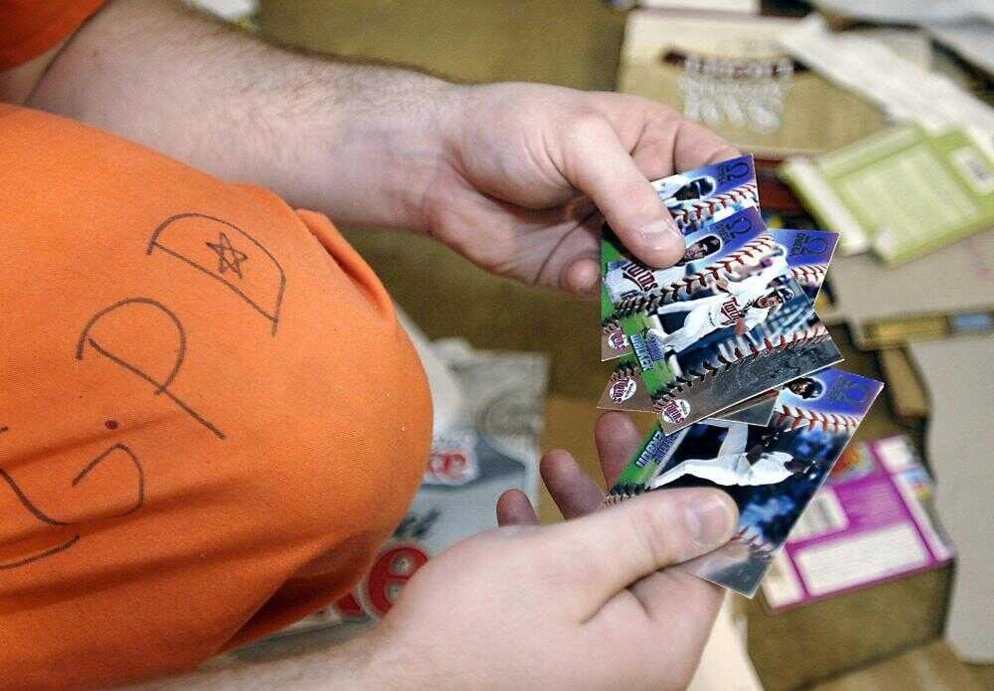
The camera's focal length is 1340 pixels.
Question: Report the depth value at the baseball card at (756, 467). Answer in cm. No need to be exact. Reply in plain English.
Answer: Depth: 46 cm.

